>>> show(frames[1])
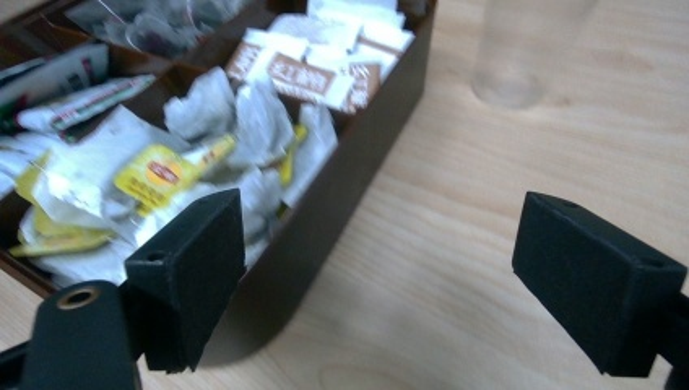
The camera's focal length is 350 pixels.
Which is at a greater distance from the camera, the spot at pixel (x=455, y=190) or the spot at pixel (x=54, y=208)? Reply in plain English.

I think the spot at pixel (x=455, y=190).

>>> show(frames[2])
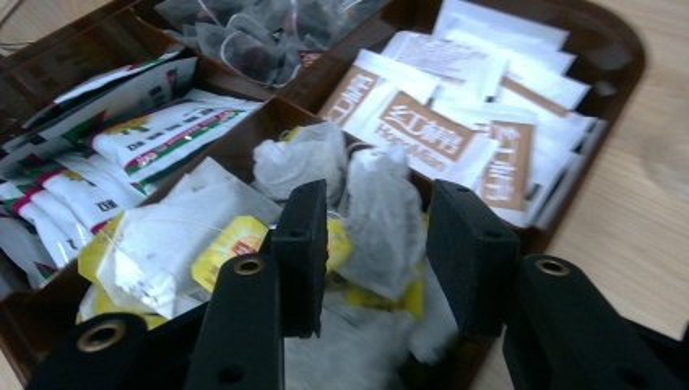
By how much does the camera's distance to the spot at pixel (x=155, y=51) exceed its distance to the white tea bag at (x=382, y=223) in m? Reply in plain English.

Something like 0.10 m.

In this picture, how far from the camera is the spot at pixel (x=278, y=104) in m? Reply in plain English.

Its depth is about 0.16 m.

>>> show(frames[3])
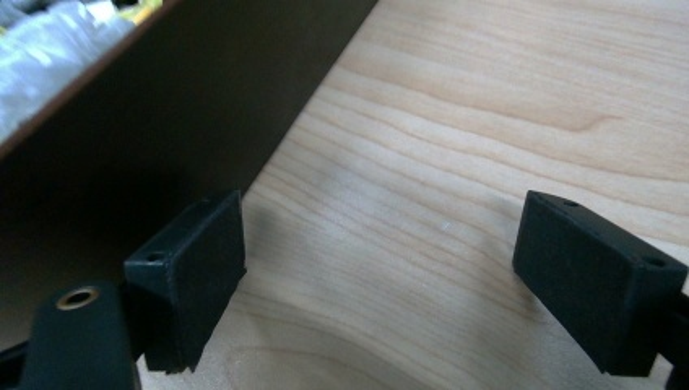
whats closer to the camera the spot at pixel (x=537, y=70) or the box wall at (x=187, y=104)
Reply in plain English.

It's the box wall at (x=187, y=104).

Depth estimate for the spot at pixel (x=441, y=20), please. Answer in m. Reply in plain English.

Around 0.16 m.

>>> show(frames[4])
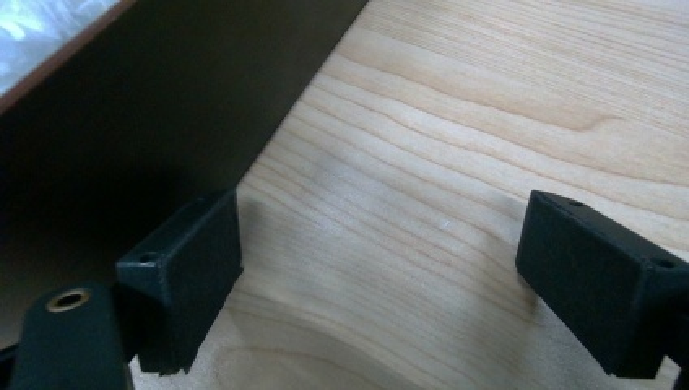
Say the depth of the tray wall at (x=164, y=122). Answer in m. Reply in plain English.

It's 0.07 m away.

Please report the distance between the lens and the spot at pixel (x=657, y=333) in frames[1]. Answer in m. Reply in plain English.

Estimated at 0.06 m.

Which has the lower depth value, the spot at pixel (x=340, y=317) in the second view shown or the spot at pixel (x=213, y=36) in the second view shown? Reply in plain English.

The spot at pixel (x=340, y=317) in the second view shown.

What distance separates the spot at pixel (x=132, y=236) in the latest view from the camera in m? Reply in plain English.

Around 0.07 m.

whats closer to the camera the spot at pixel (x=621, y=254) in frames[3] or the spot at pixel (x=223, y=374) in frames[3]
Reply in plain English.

The closer one is the spot at pixel (x=621, y=254) in frames[3].

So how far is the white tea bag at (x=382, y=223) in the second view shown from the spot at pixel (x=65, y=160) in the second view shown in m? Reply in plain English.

Around 0.16 m.

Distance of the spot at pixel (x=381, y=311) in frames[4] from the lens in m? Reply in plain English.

Roughly 0.09 m.

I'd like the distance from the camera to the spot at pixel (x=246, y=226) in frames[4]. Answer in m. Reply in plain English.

Looks like 0.11 m.

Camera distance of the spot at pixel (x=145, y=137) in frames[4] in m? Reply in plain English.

The depth is 0.07 m.

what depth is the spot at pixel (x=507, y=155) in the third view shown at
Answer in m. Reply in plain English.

Around 0.12 m.

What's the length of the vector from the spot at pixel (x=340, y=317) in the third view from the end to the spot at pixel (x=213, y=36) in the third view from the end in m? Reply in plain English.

Roughly 0.17 m.

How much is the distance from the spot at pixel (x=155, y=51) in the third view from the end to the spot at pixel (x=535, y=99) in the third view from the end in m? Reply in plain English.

0.22 m or so.

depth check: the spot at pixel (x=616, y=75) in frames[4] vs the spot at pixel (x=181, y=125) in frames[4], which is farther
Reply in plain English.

The more distant is the spot at pixel (x=616, y=75) in frames[4].

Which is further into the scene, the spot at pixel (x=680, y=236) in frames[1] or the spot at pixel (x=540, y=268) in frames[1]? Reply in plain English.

The spot at pixel (x=680, y=236) in frames[1] is more distant.

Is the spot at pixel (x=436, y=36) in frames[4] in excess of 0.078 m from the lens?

Yes.

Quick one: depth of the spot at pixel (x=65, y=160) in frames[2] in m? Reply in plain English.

I'd estimate 0.18 m.

